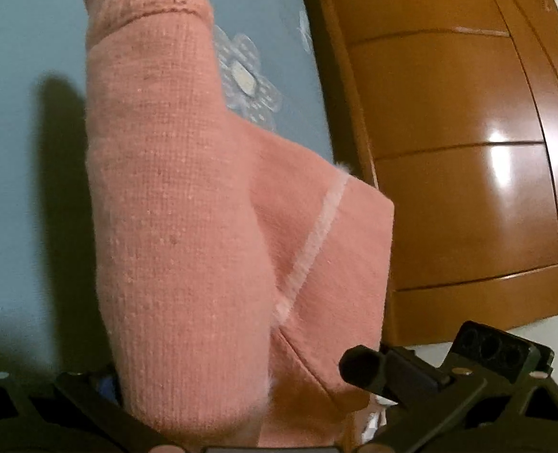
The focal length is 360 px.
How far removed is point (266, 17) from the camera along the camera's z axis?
1.531 feet

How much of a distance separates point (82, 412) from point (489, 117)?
0.75 m

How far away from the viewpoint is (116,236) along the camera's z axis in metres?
0.09

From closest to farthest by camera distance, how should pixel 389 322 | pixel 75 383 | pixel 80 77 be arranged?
pixel 75 383 < pixel 80 77 < pixel 389 322

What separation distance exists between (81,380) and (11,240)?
0.09 meters

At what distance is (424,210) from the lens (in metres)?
0.63

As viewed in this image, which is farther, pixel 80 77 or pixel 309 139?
pixel 309 139

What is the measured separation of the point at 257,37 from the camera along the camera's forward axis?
42.5 centimetres

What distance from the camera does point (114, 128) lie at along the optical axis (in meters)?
0.10

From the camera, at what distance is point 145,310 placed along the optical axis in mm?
92

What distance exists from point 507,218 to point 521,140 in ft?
0.55

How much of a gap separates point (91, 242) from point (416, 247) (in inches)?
23.03

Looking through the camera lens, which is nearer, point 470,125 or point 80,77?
point 80,77

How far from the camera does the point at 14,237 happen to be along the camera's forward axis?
0.13m

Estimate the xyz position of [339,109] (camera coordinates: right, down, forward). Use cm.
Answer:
(11.8, -23.1, 66.9)

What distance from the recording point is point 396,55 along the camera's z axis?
0.64 metres

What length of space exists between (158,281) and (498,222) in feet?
2.19

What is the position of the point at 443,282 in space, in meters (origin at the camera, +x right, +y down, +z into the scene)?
(0.311, 0.099, 0.617)

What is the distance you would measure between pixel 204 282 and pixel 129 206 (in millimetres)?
31

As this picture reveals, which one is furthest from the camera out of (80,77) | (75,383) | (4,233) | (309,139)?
(309,139)

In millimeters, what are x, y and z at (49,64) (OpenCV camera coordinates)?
(-125, -94, 153)

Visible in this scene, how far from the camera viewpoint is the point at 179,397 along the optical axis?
0.304ft

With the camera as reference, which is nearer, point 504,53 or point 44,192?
point 44,192
